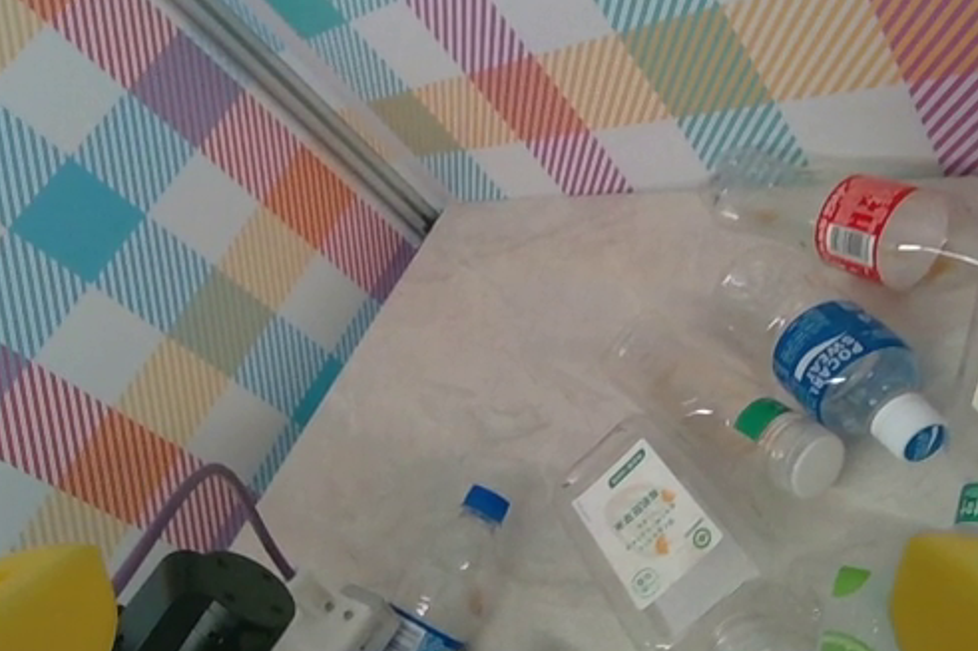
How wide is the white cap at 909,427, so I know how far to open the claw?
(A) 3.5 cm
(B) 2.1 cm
A
